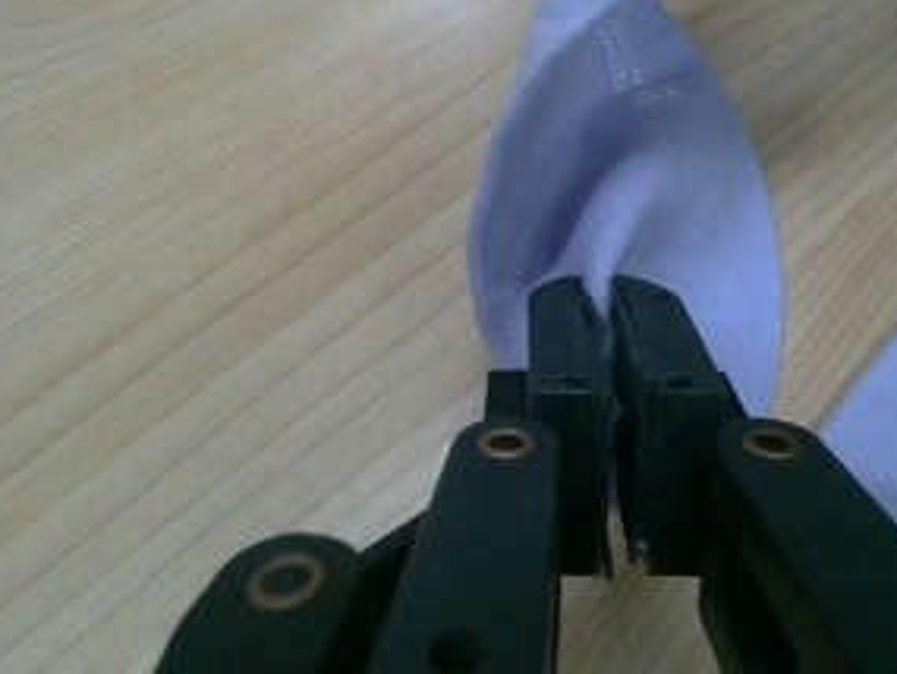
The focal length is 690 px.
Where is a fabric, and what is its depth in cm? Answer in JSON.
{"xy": [624, 184], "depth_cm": 11.6}
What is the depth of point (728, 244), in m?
0.12
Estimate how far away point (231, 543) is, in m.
0.12
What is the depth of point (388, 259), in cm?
14.2
